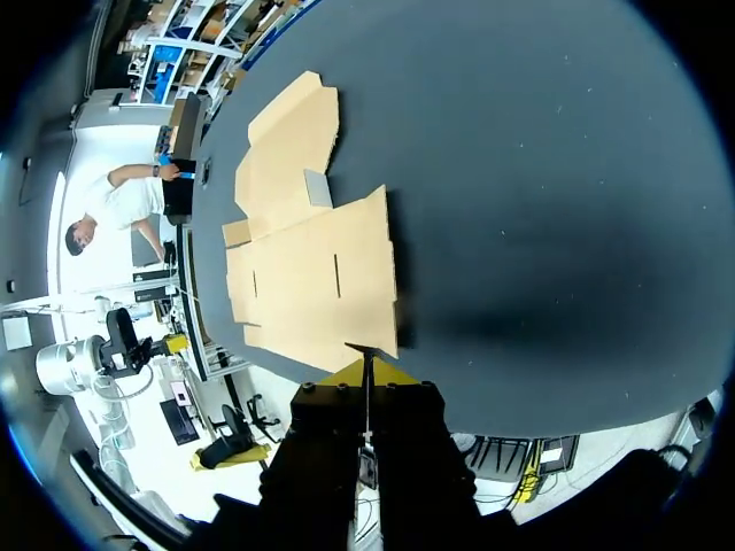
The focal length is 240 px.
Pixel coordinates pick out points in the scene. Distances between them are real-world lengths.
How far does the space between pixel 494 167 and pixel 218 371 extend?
5.262 ft

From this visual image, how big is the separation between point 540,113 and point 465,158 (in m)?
0.074

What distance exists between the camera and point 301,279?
28.1 cm

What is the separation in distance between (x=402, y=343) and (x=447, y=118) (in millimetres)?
193

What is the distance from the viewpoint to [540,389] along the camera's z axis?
13.2 centimetres

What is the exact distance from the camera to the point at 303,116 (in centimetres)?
25.6

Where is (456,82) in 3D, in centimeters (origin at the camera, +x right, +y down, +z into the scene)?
(7.2, -16.1, 14.4)

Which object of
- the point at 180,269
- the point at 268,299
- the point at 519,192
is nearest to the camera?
the point at 519,192

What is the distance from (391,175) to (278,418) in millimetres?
2677

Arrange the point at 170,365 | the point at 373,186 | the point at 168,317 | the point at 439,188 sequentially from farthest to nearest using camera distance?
the point at 170,365 > the point at 168,317 > the point at 373,186 > the point at 439,188

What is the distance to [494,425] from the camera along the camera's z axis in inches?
6.06

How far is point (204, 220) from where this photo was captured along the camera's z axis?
0.550 metres

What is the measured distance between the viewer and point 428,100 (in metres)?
0.162

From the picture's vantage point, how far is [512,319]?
0.146m

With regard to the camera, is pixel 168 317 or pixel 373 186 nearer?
pixel 373 186

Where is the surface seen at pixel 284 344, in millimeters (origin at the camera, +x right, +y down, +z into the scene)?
(-122, 99, 320)

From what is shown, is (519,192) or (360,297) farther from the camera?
(360,297)

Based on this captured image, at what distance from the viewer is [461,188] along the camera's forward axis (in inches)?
6.29

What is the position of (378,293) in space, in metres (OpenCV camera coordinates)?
(0.007, 0.015, 0.210)

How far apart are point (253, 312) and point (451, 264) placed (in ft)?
1.110

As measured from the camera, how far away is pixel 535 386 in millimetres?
134
